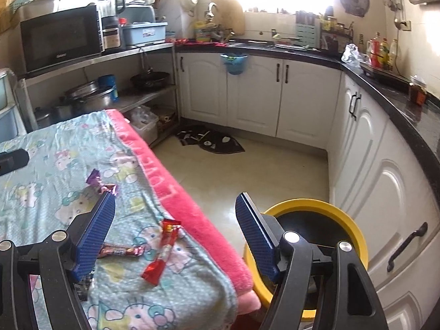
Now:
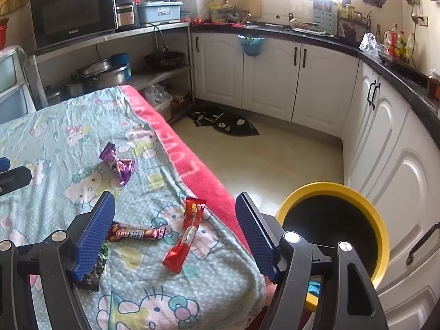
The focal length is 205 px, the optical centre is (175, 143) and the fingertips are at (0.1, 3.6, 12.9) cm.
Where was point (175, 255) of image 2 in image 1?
[152, 270]
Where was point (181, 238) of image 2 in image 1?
[158, 255]
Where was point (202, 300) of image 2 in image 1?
[178, 309]
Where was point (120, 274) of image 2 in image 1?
[105, 287]
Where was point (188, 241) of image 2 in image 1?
[164, 258]
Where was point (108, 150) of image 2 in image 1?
[93, 176]
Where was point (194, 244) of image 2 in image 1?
[170, 260]
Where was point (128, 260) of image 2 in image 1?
[112, 274]
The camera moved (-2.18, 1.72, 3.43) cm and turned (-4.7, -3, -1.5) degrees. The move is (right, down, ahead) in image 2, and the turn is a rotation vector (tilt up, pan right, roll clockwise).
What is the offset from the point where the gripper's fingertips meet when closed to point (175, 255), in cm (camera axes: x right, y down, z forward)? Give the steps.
Match in image 1: (152, 270)
Lens distortion: too large to triangulate
Estimated depth ≈ 21.2 cm
Right of the camera ≈ 0.0 cm
Down from the camera ≈ 13.0 cm
Offset = (right, down, depth) - fingertips = (0.0, 13.0, 21.2) - (0.1, 3.6, 12.9) = (-0.1, 9.4, 8.3) cm
Between the fingers? no
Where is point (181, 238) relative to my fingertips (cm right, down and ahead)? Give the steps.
Match in image 1: (158, 255)
Lens distortion: too large to triangulate
Estimated depth ≈ 23.3 cm
Right of the camera ≈ 0.8 cm
Down from the camera ≈ 11.7 cm
Offset = (right, down, depth) - fingertips = (0.8, 11.7, 23.3) - (0.1, 3.6, 12.9) = (0.7, 8.1, 10.4) cm
Between the fingers? no
